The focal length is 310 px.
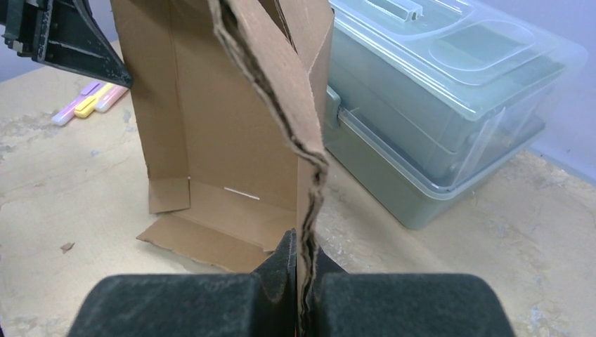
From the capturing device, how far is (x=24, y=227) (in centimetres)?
41.9

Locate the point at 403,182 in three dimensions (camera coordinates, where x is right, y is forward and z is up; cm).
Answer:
(11.5, 35.2, -1.2)

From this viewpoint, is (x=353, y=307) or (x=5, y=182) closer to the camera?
(x=353, y=307)

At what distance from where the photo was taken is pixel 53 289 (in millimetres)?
368

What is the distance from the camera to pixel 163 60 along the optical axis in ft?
1.13

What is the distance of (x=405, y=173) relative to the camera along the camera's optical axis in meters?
0.34

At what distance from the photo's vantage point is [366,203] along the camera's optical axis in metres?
0.44

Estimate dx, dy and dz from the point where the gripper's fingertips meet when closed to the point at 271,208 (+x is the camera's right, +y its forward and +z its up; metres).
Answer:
(-0.044, 0.285, -0.024)

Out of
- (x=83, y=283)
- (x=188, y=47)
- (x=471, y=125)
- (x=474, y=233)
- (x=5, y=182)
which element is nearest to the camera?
(x=471, y=125)

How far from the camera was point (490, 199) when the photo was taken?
448 mm

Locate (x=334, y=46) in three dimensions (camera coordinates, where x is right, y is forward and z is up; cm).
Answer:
(3.8, 37.7, 15.6)

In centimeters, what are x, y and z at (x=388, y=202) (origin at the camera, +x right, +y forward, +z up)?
(11.5, 41.4, -4.0)

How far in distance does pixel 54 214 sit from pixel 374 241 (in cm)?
45.4

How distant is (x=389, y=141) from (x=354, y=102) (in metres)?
0.07

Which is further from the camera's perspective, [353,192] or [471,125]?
[353,192]

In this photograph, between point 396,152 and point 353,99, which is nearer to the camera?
point 396,152

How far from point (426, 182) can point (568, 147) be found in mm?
349

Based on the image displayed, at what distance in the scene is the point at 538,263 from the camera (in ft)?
1.27

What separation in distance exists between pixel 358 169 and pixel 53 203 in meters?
0.45

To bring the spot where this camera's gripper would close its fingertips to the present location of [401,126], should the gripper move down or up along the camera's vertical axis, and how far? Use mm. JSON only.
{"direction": "up", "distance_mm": 79}

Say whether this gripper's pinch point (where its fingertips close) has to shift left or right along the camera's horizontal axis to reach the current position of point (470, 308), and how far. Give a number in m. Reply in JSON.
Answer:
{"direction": "right", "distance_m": 0.019}

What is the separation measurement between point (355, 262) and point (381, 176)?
115 millimetres

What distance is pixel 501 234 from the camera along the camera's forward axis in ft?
1.35

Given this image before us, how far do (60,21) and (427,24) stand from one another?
1.250ft

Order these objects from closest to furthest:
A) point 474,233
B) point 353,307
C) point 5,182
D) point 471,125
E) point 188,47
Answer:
point 353,307, point 471,125, point 188,47, point 474,233, point 5,182

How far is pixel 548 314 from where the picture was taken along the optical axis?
1.147ft

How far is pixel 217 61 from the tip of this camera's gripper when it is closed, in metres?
0.25
